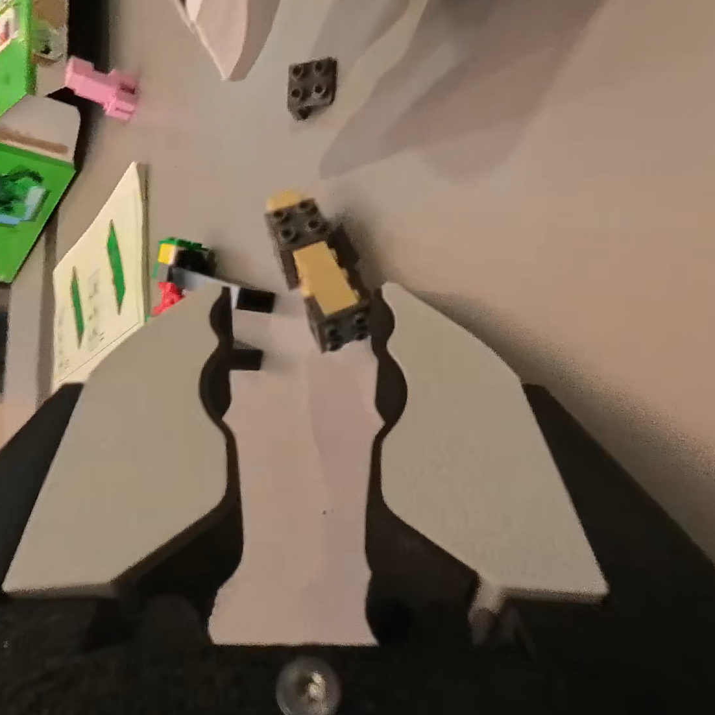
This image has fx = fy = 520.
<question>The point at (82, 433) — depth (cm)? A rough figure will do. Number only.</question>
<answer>8</answer>
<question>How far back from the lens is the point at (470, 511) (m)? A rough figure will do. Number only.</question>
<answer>0.07</answer>
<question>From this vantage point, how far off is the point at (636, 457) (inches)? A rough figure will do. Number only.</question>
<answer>4</answer>
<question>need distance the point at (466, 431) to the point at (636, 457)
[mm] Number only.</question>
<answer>37</answer>
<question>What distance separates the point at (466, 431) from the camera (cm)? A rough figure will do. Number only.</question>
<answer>9</answer>
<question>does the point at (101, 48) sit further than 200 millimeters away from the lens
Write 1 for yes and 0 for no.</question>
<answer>1</answer>
